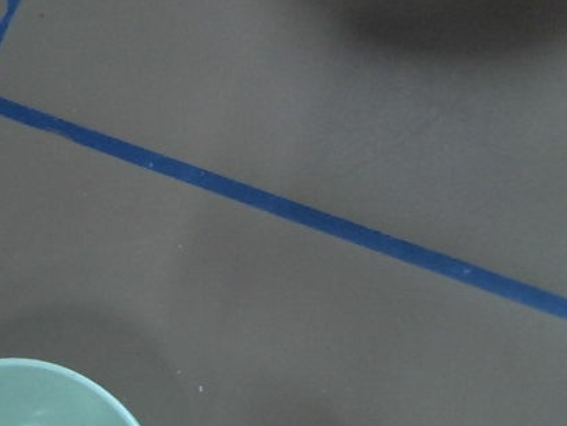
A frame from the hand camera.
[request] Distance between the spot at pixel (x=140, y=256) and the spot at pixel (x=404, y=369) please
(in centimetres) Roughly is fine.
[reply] 14
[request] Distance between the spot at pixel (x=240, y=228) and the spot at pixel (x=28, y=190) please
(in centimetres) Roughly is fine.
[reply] 12
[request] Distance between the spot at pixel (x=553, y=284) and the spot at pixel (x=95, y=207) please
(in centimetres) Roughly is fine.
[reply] 23
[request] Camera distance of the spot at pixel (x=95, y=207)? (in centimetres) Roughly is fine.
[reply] 33
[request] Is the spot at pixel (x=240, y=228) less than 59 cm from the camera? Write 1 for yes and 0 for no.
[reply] 1
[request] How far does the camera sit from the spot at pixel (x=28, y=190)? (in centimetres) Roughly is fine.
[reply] 34
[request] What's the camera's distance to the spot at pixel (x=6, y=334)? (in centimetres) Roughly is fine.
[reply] 32
